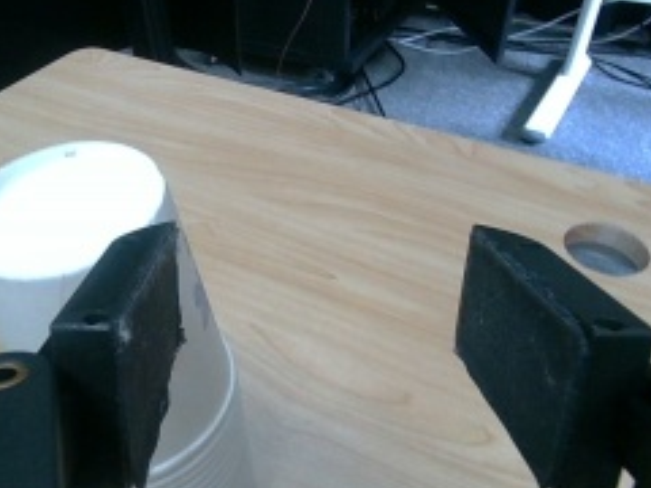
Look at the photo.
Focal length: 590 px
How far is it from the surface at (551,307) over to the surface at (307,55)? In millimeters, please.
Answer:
1705 millimetres
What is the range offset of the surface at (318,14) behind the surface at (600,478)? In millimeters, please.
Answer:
1506 millimetres
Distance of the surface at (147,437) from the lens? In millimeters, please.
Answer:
78 millimetres
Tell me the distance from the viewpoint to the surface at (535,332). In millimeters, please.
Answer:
81 millimetres
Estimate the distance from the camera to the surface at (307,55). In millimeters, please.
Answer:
1689 millimetres
